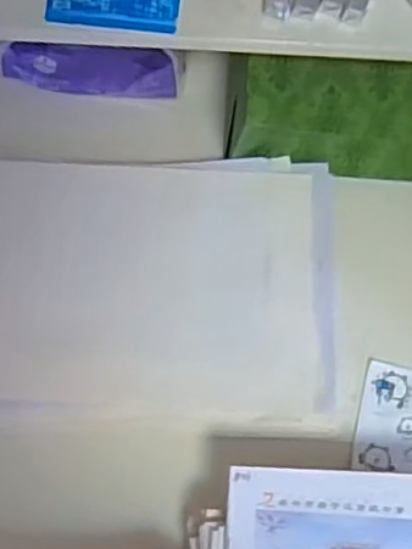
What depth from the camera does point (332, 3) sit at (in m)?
0.467

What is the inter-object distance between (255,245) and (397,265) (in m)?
0.117

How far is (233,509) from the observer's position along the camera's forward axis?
0.468 m

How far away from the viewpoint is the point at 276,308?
0.563 m

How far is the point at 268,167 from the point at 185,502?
0.277 metres

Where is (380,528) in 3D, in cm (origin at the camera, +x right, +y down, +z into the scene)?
(11.8, 17.3, 47.7)

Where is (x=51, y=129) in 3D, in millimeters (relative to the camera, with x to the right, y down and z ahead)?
(-136, -126, 616)

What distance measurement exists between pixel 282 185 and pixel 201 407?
0.191 m

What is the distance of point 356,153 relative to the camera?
594 millimetres

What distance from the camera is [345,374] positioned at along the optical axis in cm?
55.6

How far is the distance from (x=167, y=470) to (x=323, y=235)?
0.734 feet

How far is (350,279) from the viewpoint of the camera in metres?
0.574

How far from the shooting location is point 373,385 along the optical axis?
1.850ft

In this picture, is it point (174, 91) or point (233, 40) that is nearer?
point (233, 40)

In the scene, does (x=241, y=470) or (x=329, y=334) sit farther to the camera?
(x=329, y=334)

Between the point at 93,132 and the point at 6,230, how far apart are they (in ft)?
0.406

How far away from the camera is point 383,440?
0.553m

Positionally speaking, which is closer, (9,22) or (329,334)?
(9,22)

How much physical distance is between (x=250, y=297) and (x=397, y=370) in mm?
130

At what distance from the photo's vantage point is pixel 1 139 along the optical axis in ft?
1.993

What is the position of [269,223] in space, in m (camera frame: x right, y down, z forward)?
(0.050, -0.040, 0.579)
